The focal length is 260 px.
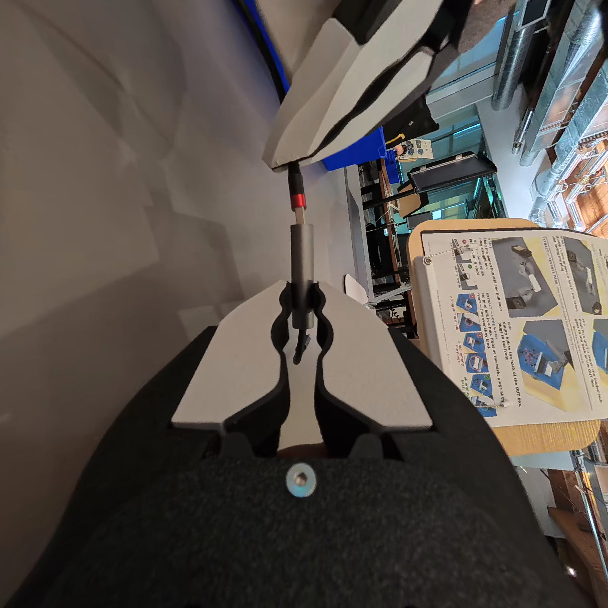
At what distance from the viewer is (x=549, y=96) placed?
341.1 cm

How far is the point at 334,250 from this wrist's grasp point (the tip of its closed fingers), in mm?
302

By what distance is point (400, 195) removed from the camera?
1299mm

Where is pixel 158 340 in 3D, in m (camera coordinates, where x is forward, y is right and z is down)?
(0.127, -0.073, 0.018)

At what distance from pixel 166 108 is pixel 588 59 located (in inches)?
198.40

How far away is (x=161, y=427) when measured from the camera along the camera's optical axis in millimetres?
62

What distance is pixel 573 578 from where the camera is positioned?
4.709 meters

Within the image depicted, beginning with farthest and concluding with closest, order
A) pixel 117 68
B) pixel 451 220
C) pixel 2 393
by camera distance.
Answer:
1. pixel 451 220
2. pixel 117 68
3. pixel 2 393

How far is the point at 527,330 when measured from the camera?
36.8 centimetres

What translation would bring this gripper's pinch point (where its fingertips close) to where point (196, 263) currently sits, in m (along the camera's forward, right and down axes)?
(0.013, -0.065, -0.015)

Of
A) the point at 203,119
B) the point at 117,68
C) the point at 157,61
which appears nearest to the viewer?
the point at 117,68

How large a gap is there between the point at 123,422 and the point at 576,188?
5.551 metres

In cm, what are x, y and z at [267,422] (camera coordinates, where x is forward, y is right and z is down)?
(7.1, -1.0, 3.3)

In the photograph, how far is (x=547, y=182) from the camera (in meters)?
3.965

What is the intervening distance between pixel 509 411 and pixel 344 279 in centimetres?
29.9

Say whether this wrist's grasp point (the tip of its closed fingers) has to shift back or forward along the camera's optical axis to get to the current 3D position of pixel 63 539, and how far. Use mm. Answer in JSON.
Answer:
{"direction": "back", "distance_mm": 99}

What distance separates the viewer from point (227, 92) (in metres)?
0.216

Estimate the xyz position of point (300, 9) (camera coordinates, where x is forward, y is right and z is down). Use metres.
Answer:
(0.095, -0.001, -0.110)

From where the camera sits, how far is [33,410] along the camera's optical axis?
0.278 feet

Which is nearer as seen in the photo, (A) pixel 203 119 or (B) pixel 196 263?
(B) pixel 196 263

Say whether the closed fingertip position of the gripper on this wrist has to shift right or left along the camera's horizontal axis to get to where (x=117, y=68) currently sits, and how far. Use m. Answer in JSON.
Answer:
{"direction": "left", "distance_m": 0.095}

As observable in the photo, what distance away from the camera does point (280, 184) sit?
0.281 m

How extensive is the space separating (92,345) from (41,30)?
0.425ft

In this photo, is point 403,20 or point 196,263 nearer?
point 403,20

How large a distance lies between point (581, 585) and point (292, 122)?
8.523 m

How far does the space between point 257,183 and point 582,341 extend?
49.7 centimetres

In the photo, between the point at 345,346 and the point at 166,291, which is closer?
the point at 345,346
